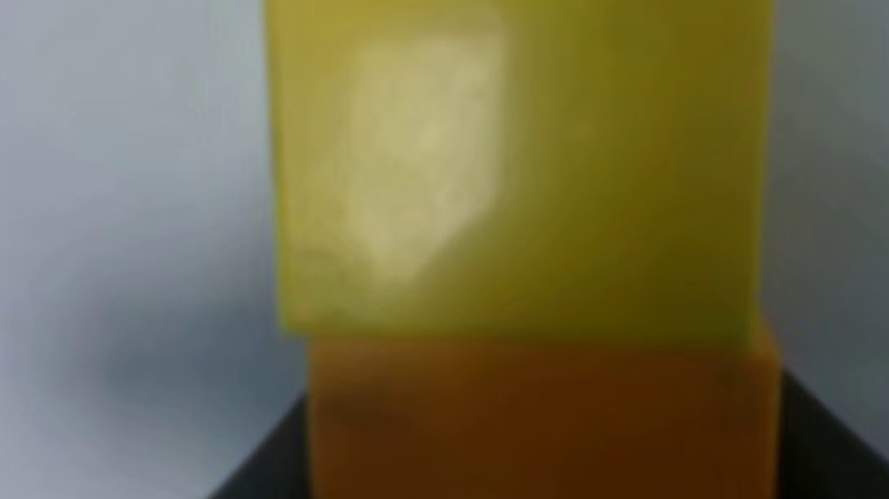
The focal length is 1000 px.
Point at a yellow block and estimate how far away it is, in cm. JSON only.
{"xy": [516, 86], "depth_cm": 9.1}
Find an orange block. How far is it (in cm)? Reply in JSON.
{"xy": [541, 441], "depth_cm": 10.0}
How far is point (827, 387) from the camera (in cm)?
12.8
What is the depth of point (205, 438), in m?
0.099
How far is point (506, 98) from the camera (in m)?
0.091
